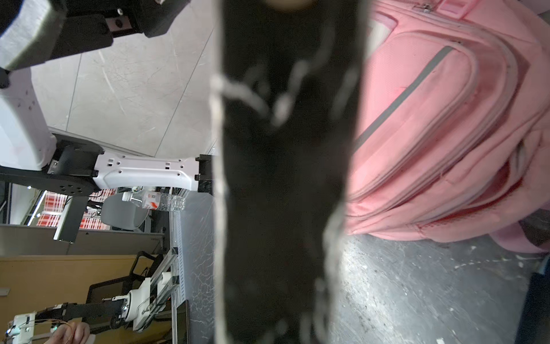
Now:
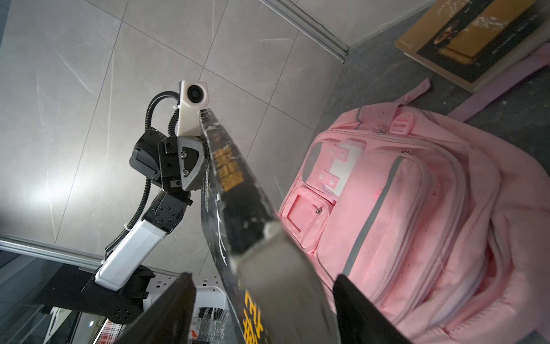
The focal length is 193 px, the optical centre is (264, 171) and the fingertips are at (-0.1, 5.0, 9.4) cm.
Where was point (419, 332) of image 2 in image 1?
[395, 226]
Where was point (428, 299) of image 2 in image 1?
[411, 202]
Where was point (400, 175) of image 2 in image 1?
[439, 72]
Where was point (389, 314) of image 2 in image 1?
[364, 209]
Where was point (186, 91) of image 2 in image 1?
out of view
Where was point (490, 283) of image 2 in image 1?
[489, 196]
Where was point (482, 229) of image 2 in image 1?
[509, 146]
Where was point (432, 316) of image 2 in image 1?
[418, 216]
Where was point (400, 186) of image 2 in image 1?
[432, 86]
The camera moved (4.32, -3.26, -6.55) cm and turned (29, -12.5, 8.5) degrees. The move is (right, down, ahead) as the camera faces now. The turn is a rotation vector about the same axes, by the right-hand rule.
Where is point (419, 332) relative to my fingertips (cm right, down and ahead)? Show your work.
Match in image 1: (395, 226)
Lens distortion: small
With the camera's turn undone = (395, 226) rotated by (-29, 12.5, -8.5) degrees = (563, 358)
Disparity in x = 563 - 419 = 144 px
Pixels from centre = 563 - 264 = 299 px
Depth = (focal length · move right - pixels from centre · move ahead) / disparity = (193 · 4.32 - 299 · (-6.55)) / 144 = (833.76 - (-1958.45)) / 144 = 2792.21 / 144 = 19.4 cm
Right of the camera ≈ 15.8 cm
Down from the camera ≈ 15.2 cm
From the fingertips = (right, down, depth) - fingertips = (15.8, 15.2, 19.4) - (-0.1, 5.0, 9.4) = (15.9, 10.2, 10.0) cm
Would closing now pinch that exact spot? no
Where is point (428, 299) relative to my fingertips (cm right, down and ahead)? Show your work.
Match in image 1: (411, 202)
Lens distortion: small
With the camera's turn undone = (411, 202) rotated by (-29, 12.5, -8.5) degrees = (562, 307)
Disparity in x = 562 - 428 = 134 px
Pixels from centre = 562 - 264 = 298 px
Depth = (focal length · move right - pixels from centre · move ahead) / disparity = (193 · 4.32 - 298 · (-6.55)) / 134 = (833.76 - (-1951.9)) / 134 = 2785.66 / 134 = 20.8 cm
Right of the camera ≈ 17.8 cm
Down from the camera ≈ 13.0 cm
From the fingertips = (right, down, depth) - fingertips = (17.8, 13.0, 20.8) - (-0.1, 5.0, 9.4) = (17.9, 8.0, 11.4) cm
Would closing now pinch that exact spot? no
